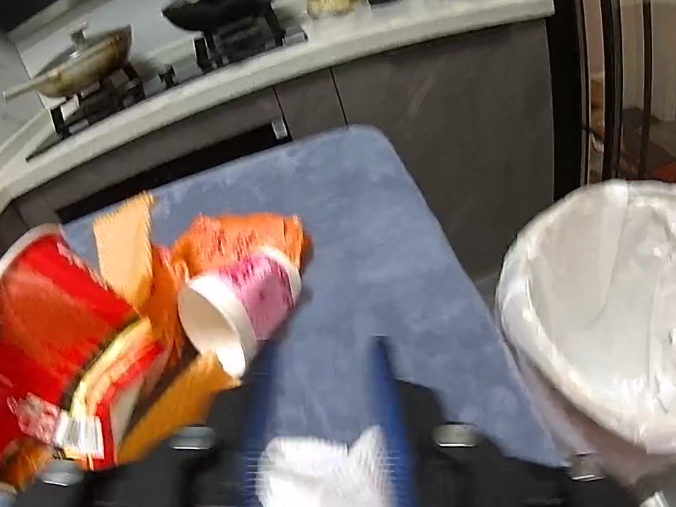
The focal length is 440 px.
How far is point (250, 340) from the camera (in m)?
0.296
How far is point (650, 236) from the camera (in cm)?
35.0
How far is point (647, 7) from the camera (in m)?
0.536
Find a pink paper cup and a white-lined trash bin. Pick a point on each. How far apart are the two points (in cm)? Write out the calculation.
Pink paper cup: pixel (231, 308), depth ≈ 28.8 cm
White-lined trash bin: pixel (643, 302), depth ≈ 38.3 cm
Offset in the image plane ≈ 41.2 cm
Depth offset = 38.3 − 28.8 = 9.5 cm
Distance = √(offset in the image plane² + depth offset²) = √(41.2² + 9.5²) = 42.3 cm
